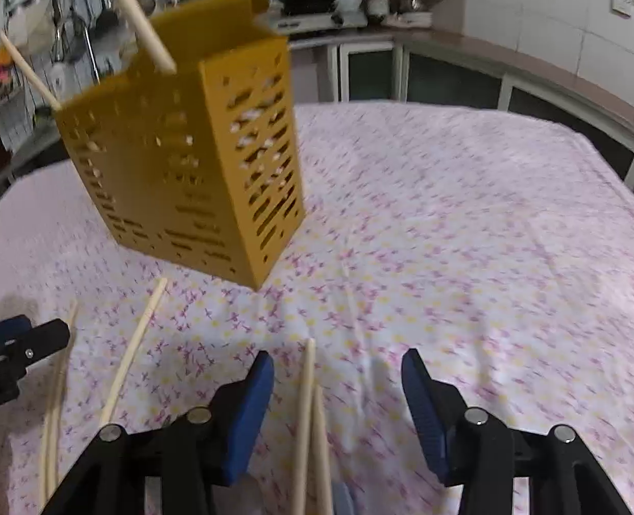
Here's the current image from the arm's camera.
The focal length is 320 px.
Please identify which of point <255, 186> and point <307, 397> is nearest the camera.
point <307, 397>
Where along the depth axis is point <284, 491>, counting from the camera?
~10.9 centimetres
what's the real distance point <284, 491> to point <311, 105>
~41.7 centimetres
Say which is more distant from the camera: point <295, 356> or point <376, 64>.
point <376, 64>
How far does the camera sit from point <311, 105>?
~39.1 centimetres
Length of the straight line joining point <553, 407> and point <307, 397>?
~13.0 centimetres
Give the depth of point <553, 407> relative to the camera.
~11.4 centimetres
